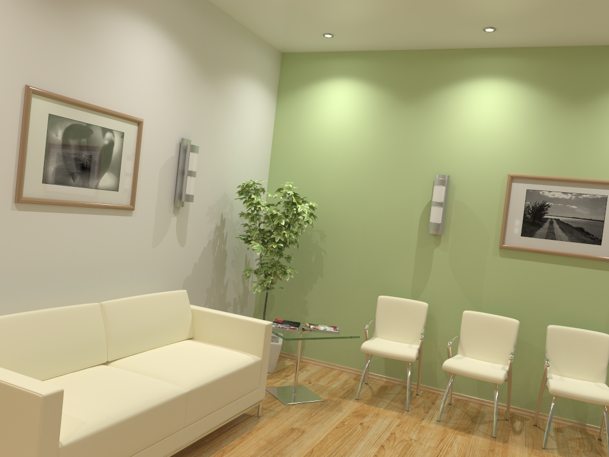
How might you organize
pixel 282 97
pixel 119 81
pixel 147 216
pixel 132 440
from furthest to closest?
pixel 282 97 → pixel 147 216 → pixel 119 81 → pixel 132 440

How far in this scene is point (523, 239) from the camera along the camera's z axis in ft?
15.9

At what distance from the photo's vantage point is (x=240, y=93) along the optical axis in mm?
5225

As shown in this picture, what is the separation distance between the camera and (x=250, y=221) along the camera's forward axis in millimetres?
5028

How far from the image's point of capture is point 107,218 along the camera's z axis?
3821 millimetres

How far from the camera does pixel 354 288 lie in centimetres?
550

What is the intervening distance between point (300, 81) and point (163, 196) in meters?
2.27

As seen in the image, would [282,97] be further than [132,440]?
Yes

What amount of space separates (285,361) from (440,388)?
1.63 m

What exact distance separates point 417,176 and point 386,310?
1365mm

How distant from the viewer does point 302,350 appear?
226 inches

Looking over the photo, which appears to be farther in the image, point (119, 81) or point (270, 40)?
point (270, 40)

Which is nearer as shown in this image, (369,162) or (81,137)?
(81,137)

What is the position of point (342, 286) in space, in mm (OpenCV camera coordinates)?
(404, 611, 5557)

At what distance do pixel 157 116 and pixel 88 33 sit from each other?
2.79 ft

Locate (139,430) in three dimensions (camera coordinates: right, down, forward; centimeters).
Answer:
(-87, 106, 278)

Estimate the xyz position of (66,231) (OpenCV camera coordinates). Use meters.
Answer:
(-1.58, 0.02, 3.50)

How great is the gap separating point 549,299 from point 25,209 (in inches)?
168

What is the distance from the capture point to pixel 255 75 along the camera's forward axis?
544 cm

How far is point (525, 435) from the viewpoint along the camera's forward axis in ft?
14.1

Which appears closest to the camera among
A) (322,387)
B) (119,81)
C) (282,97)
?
(119,81)

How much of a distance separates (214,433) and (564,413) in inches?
122

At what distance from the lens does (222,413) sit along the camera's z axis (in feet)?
11.6
